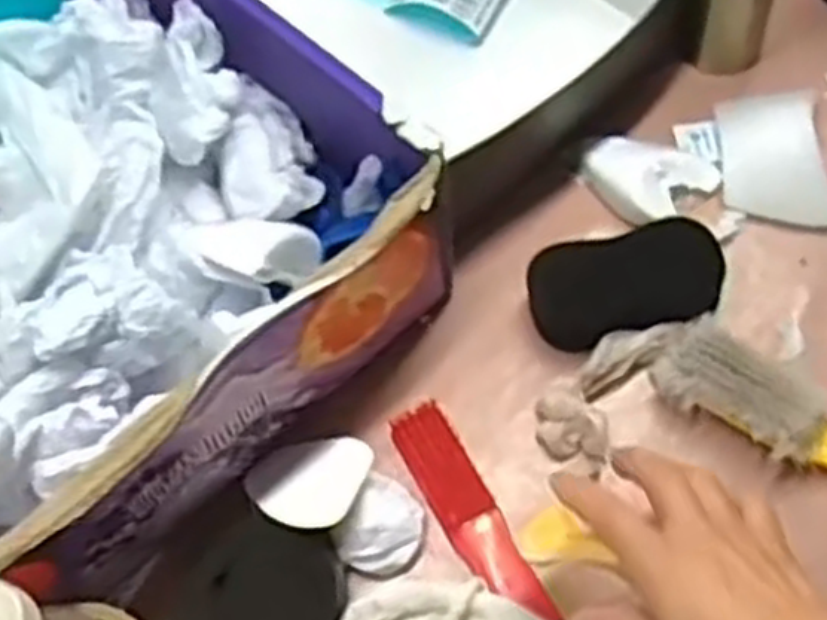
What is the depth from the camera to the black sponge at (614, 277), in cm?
72.1
